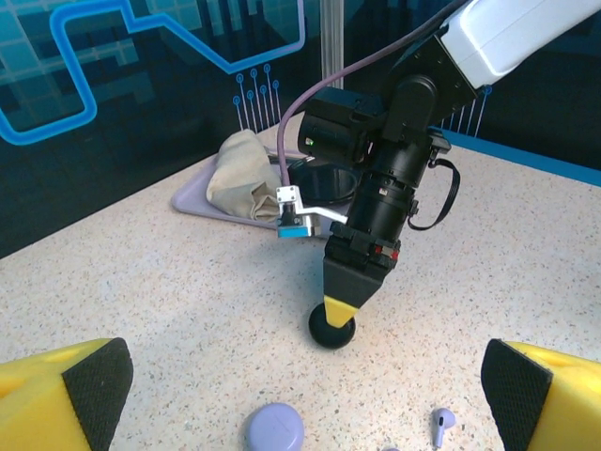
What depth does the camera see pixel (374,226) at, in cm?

About 32.5 cm

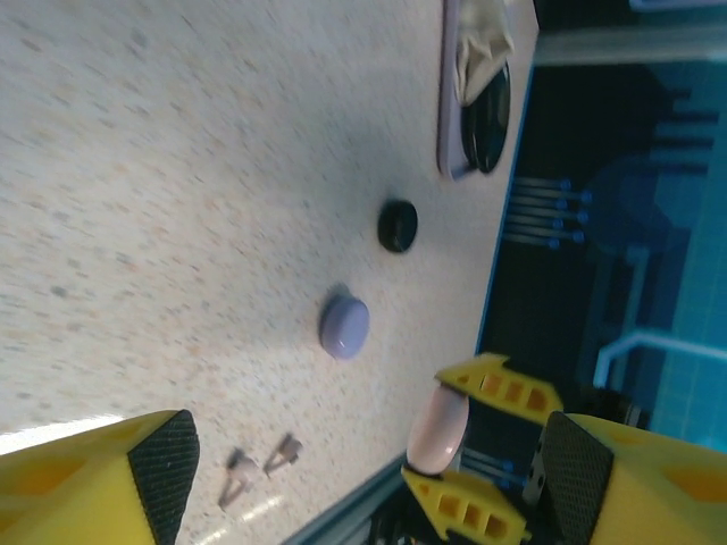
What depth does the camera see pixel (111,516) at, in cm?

About 6.5 cm

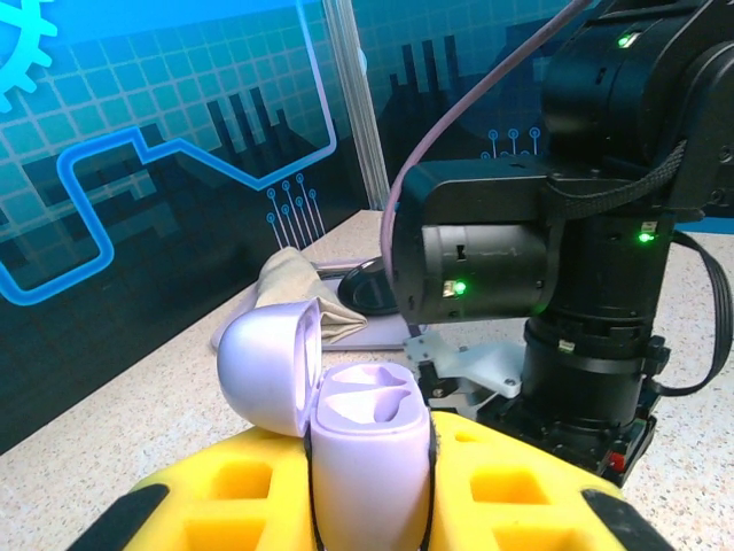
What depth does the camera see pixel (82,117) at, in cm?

About 55.0 cm

